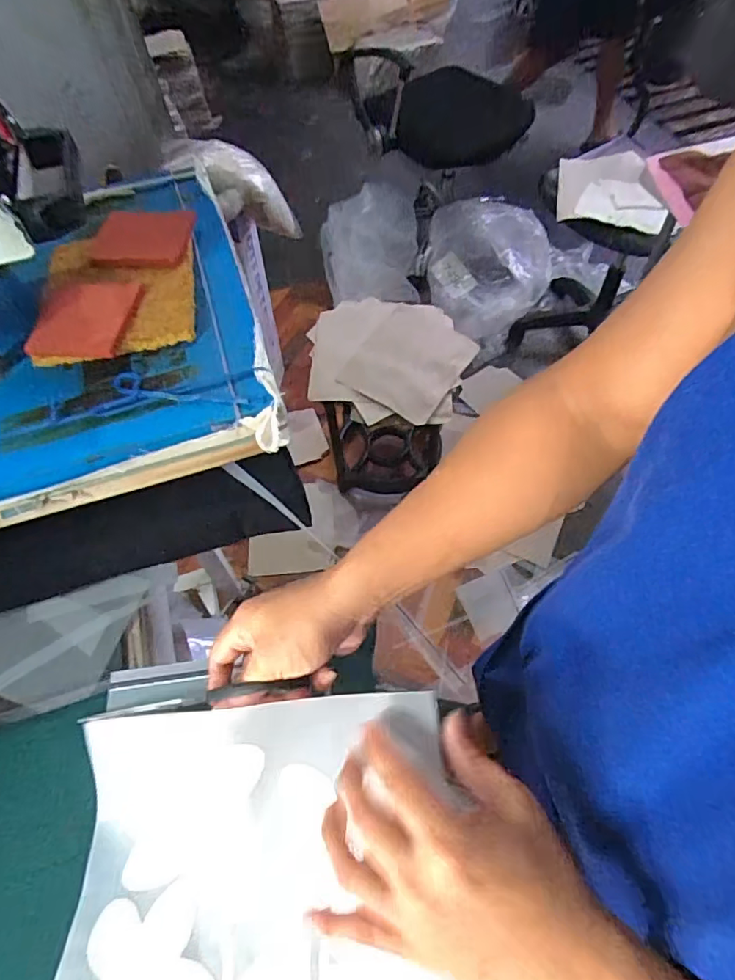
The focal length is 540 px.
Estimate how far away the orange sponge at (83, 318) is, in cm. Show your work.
Edges: (27, 354), (141, 285)
Real size ≈ 11.7 cm
Size in pixels = sqrt((141 - 27)^2 + (354 - 285)^2) = 133 px
Depth = focal length * real size / size in pixels = 540 * 11.7 / 133 = 47.5 cm
